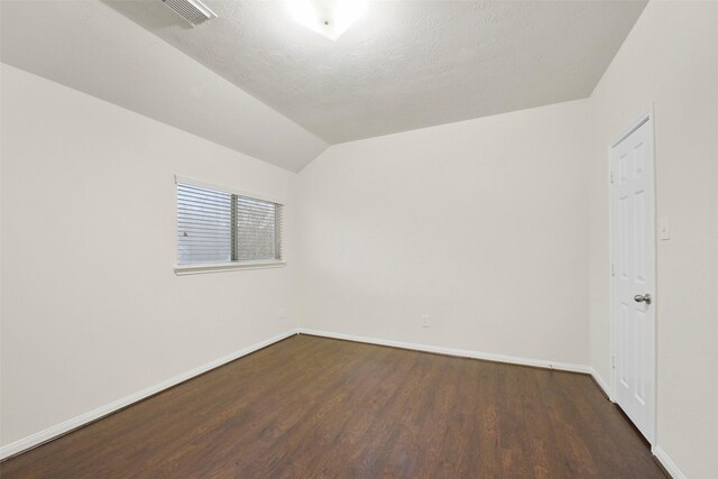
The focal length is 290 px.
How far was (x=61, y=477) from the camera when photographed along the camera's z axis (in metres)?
1.65

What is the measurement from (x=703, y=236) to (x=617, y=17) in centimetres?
151

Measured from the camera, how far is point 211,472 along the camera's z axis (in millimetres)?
1661

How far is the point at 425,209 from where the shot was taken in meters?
3.62

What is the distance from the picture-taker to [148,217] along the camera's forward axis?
258cm

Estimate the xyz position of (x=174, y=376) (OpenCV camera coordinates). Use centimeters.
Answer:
(-174, 129, 275)

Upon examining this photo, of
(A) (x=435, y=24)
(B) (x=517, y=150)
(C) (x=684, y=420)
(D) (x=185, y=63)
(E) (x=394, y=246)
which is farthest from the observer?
(E) (x=394, y=246)

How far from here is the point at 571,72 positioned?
8.16 ft

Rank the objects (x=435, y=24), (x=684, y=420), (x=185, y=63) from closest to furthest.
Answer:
1. (x=684, y=420)
2. (x=435, y=24)
3. (x=185, y=63)

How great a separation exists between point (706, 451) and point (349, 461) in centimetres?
172

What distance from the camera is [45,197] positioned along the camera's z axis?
1.99 m

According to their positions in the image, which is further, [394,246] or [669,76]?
[394,246]

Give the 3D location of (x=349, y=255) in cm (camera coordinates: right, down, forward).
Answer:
(-13, 22, 409)

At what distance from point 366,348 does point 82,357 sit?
8.87 feet

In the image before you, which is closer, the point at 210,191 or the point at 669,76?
the point at 669,76

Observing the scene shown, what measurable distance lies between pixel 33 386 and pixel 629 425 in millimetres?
4043

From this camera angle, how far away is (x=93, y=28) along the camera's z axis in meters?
1.83

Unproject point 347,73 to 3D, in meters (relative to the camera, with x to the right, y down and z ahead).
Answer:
(-0.10, -1.41, 2.49)

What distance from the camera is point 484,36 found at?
2.05 metres

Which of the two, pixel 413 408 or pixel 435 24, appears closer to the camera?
pixel 435 24

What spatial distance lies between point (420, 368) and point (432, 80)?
2.82m

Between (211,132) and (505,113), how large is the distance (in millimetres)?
3165

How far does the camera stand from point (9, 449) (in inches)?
70.8
